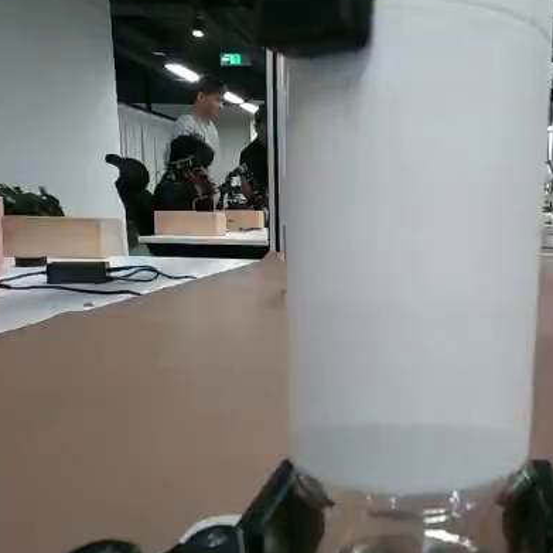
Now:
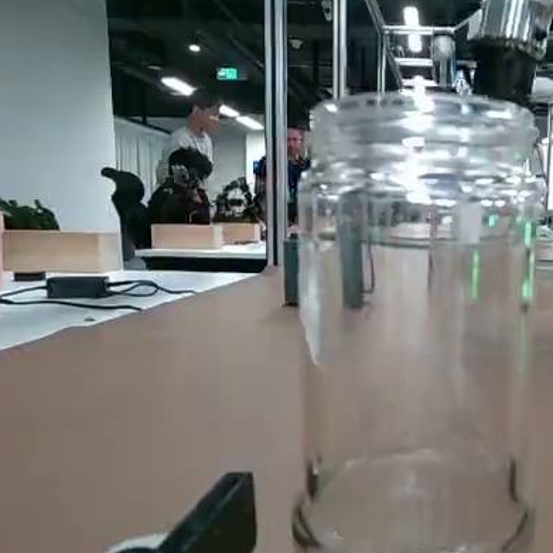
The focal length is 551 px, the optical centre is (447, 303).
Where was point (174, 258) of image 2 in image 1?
[177, 244]
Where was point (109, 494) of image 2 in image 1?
[98, 478]
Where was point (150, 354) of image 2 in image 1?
[148, 339]
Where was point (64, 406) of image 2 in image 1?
[58, 390]
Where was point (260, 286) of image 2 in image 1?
[262, 272]
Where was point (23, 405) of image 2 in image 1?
[17, 389]
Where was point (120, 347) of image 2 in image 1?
[118, 332]
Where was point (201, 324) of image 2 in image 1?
[201, 310]
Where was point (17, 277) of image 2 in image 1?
[18, 262]
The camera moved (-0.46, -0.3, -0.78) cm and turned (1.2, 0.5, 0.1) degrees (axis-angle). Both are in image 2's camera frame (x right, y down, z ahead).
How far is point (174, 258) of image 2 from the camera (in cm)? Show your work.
In image 1: (177, 244)
Lens distortion: small
Corrected for the turn = (177, 244) rotated by (-1.2, -0.5, -0.1) degrees = (171, 256)
Parallax in x = 171 − 174 = -3 px, too small to triangulate
Depth ≈ 193.9 cm
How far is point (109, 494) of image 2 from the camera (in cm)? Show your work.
In image 1: (98, 478)
Lens distortion: small
Corrected for the turn = (98, 478) rotated by (-1.2, -0.5, -0.1) degrees = (89, 492)
Parallax in x = 89 − 109 = -20 px
Pixels from centre = 89 − 447 = -358 px
Depth = (focal length × move right − pixels from centre × move ahead) ÷ parallax = (551 × (-0.46) − (-358) × (-0.78)) ÷ (-20) = (-253.46 − 279.24) ÷ (-20) = -532.7 ÷ (-20) = 26.6 cm
